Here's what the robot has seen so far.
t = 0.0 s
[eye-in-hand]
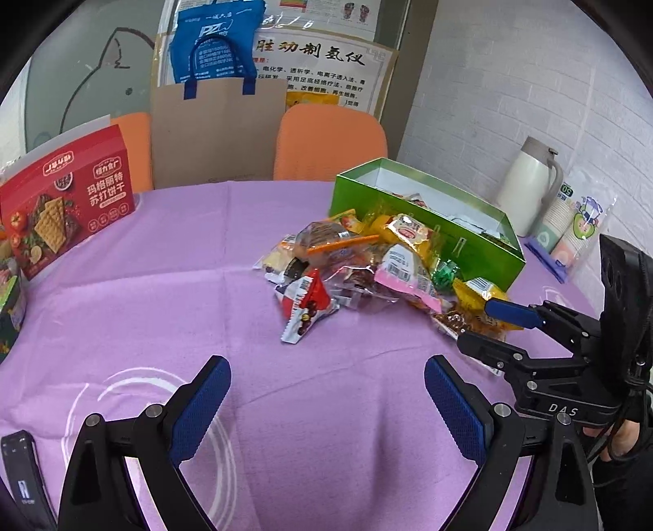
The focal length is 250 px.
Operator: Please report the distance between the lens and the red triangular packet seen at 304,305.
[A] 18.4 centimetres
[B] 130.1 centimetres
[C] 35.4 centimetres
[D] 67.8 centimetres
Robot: A
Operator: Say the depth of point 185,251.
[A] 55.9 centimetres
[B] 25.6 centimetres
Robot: B
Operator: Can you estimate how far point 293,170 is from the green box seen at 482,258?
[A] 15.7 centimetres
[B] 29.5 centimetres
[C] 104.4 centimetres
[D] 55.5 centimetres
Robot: D
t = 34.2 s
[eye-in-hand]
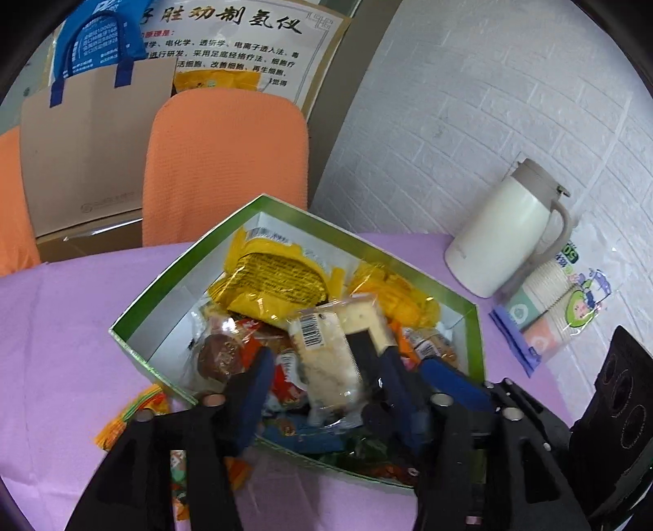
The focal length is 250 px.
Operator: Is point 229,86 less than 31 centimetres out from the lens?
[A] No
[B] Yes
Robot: A
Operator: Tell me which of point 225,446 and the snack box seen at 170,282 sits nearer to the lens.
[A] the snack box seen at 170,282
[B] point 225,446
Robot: B
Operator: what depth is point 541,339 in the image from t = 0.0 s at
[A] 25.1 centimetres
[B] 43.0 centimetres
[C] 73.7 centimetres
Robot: A
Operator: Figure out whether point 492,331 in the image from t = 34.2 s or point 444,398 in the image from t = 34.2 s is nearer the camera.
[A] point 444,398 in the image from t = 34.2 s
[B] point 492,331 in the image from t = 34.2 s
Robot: A
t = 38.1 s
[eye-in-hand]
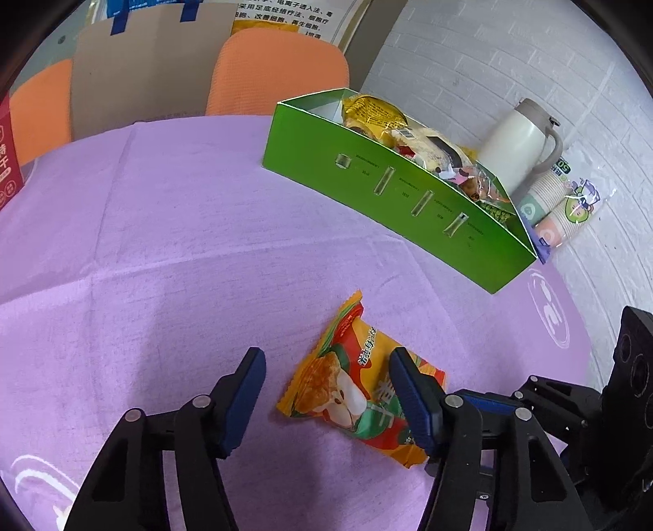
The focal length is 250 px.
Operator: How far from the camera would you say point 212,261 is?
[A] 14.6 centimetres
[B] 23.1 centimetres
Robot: A
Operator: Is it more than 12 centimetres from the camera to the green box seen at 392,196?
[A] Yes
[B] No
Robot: A
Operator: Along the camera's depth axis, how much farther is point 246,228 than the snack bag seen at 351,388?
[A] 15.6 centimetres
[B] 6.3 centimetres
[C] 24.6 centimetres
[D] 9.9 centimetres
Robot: B
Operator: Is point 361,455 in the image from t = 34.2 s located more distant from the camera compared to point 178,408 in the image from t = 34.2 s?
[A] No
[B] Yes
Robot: A
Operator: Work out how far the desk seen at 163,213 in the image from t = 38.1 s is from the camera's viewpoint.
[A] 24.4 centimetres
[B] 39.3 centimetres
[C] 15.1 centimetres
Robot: C
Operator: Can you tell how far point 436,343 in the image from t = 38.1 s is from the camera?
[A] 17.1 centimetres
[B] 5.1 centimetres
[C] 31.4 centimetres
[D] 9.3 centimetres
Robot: A
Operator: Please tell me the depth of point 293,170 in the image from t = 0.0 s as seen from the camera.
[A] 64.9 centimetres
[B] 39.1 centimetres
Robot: A
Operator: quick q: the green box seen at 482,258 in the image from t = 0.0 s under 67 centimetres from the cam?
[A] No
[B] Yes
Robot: B
